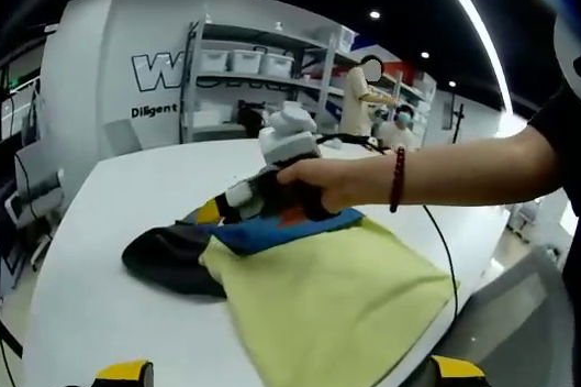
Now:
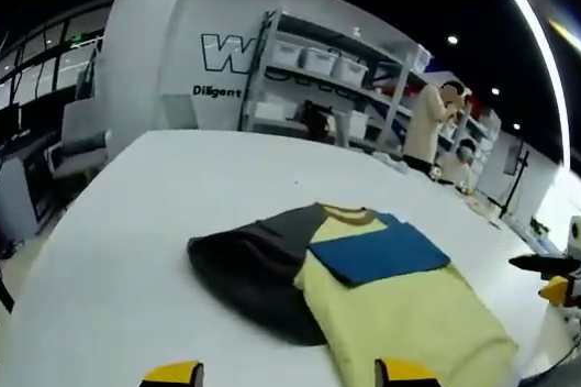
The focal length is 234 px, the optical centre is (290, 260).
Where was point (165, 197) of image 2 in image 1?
[130, 211]
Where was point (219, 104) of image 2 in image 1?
[157, 122]
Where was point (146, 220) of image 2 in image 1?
[120, 230]
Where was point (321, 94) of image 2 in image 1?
[252, 91]
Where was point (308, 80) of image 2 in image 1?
[238, 81]
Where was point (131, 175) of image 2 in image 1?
[96, 201]
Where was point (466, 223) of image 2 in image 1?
hidden
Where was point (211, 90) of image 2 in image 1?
[148, 110]
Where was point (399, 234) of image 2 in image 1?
hidden
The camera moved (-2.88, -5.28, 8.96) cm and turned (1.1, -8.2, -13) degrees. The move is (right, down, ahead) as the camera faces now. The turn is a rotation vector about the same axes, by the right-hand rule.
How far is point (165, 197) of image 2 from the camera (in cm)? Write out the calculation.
In image 1: (130, 211)
Lens distortion: too large to triangulate
Estimated depth ≈ 36.1 cm
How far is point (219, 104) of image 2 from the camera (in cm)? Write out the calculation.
In image 1: (157, 122)
Lens distortion: too large to triangulate
Estimated depth ≈ 202.1 cm
